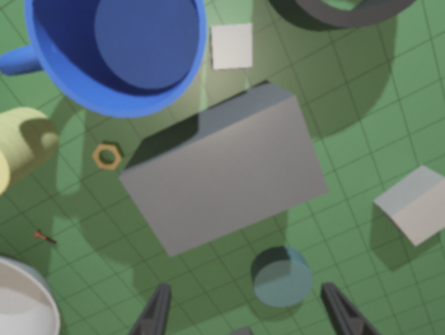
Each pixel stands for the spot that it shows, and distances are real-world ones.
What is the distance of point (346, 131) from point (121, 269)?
230 millimetres

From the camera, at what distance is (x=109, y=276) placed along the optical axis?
278 mm

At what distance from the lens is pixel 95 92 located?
0.15m

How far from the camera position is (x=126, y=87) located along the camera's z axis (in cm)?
19.7

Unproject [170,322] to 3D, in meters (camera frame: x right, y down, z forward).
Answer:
(-0.054, 0.159, 0.305)

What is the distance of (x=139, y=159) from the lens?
177 millimetres

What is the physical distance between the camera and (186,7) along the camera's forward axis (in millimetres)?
196

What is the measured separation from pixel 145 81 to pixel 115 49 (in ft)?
0.09

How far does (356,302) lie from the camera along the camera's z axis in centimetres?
30.9

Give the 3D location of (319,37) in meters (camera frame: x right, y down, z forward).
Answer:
(0.067, -0.090, 0.212)

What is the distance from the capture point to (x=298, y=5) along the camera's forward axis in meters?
0.16

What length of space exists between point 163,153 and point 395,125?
18.4cm

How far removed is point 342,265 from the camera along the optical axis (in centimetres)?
29.0

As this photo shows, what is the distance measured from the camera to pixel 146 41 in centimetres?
20.2

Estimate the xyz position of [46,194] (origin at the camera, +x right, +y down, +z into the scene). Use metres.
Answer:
(-0.147, 0.022, 0.243)
